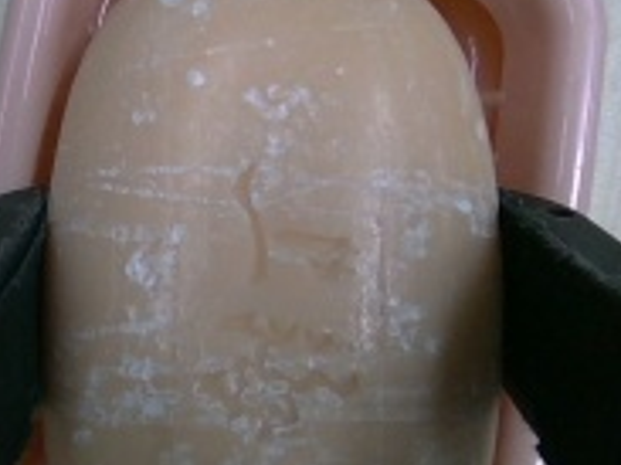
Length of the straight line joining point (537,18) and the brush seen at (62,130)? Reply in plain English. I'd need a view that shows the brush, and this one doesn't.
what is distance between point (408,215) and point (527,408)
Reply in plain English. The actual distance between point (408,215) and point (527,408) is close to 2.7 centimeters.
